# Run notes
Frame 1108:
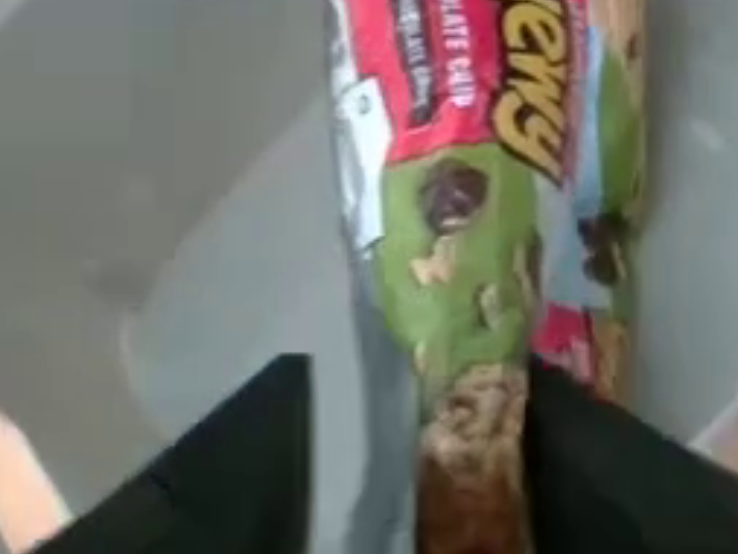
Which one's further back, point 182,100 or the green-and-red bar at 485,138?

point 182,100

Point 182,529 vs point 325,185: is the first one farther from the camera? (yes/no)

no

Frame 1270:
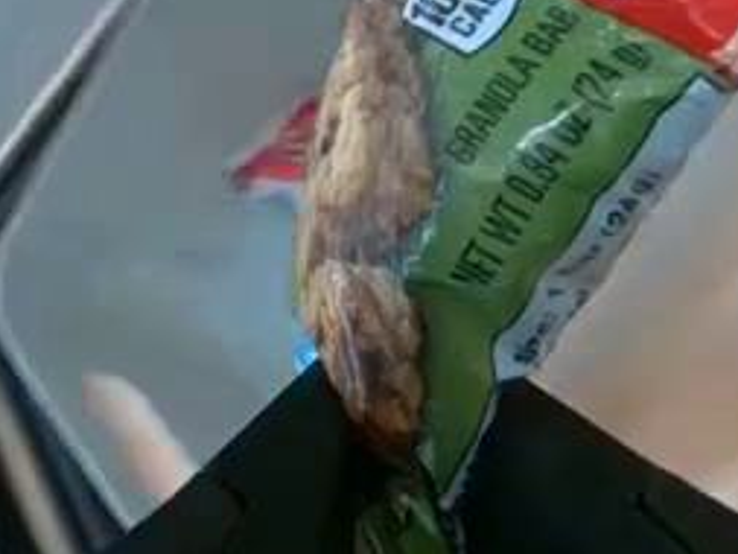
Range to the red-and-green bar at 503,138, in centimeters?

8.5

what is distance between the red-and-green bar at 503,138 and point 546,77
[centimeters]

0.7

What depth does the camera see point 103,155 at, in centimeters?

28.5

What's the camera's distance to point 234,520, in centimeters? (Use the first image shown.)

6.7

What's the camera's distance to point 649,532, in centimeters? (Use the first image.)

6.7

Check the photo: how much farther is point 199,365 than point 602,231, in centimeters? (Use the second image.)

22.1

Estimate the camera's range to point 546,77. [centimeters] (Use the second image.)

8.5

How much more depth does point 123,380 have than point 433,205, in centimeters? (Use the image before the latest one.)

12.7

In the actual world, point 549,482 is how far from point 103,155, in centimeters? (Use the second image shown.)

23.7

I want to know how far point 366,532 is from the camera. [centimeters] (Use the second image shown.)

9.2

